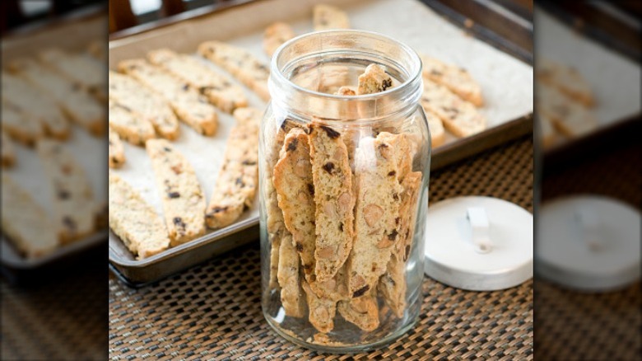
> How far is the lid with white tab at column 478, row 243 from where the picture was taken?
A) 1.319 m
B) 0.762 m
B)
> Identify whichever of the biscotti slice at column 273, row 200 and the point at column 203, row 127 lies farther from the camera.
A) the biscotti slice at column 273, row 200
B) the point at column 203, row 127
B)
> Does the point at column 366, row 278 lie farther from the camera than the point at column 123, row 105?
A) No
B) Yes
A)
> what is distance between the biscotti slice at column 273, row 200 and the lid with white tab at column 478, row 243
A) 0.303 m
B) 0.160 m
B)
> Estimate the camera's range to the glass mason jar at column 343, row 191.
A) 0.062 m
B) 0.295 m
C) 0.643 m
D) 0.135 m
C)
